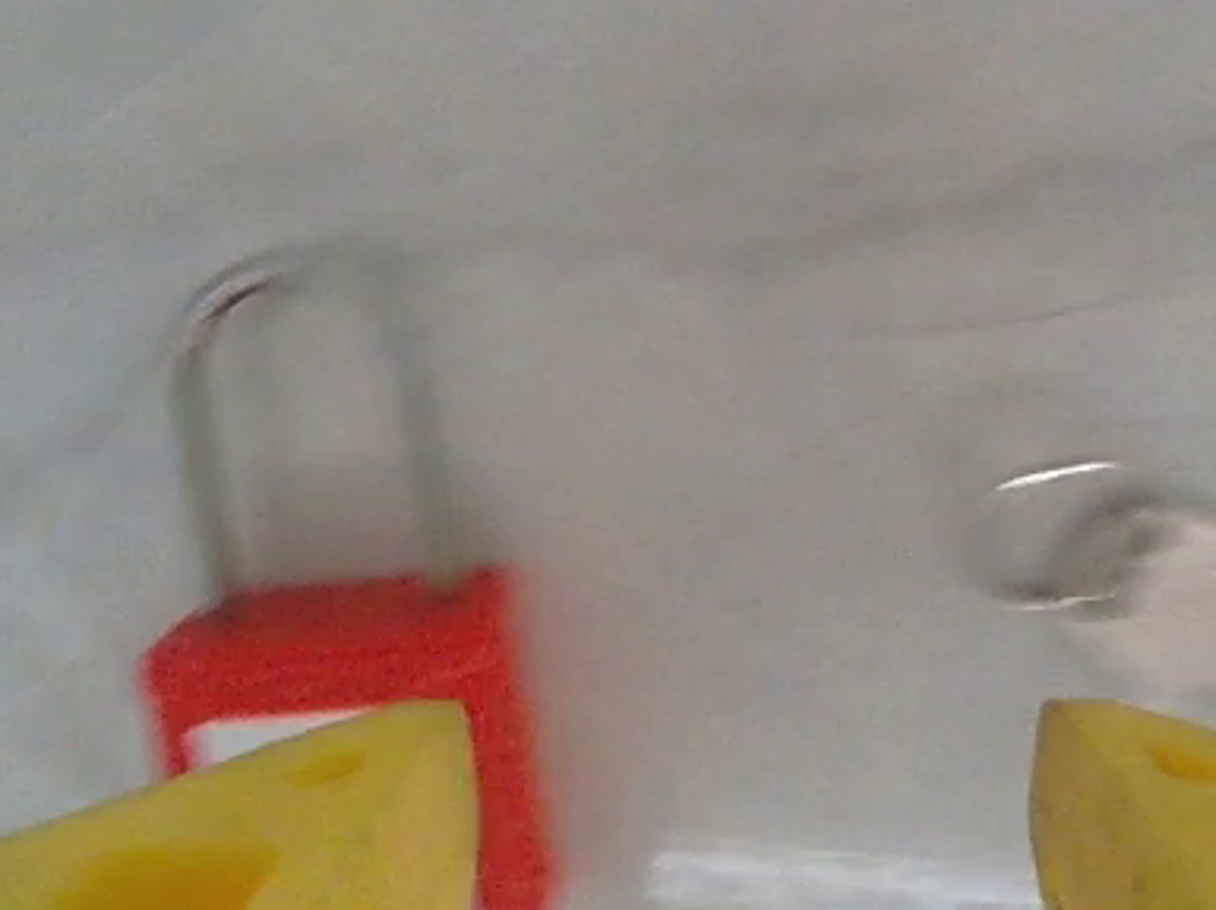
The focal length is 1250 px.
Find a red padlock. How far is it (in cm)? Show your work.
Pixel: (288, 658)
Opposite edges: (147, 658), (516, 608)
Apparent size = sqrt((516 - 147)^2 + (658 - 608)^2) = 372 px
Actual size: about 4.1 cm
Depth = focal length * actual size / apparent size = 1250 * 4.1 / 372 = 13.8 cm
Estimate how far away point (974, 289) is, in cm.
14.8
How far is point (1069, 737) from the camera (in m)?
0.084
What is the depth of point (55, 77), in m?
0.147
